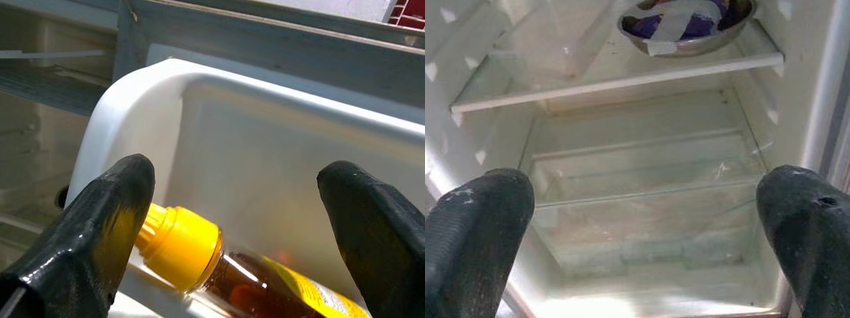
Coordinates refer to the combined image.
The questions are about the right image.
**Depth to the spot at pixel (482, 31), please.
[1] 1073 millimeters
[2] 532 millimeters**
[2] 532 millimeters

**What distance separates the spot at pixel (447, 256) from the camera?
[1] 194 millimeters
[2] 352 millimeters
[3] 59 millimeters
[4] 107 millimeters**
[3] 59 millimeters

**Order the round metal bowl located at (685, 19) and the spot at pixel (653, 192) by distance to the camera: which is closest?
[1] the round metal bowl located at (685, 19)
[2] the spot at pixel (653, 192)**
[1] the round metal bowl located at (685, 19)

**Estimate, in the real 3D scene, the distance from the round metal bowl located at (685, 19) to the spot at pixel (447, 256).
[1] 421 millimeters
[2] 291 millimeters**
[1] 421 millimeters

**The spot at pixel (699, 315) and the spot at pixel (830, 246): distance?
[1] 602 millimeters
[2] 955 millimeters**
[1] 602 millimeters

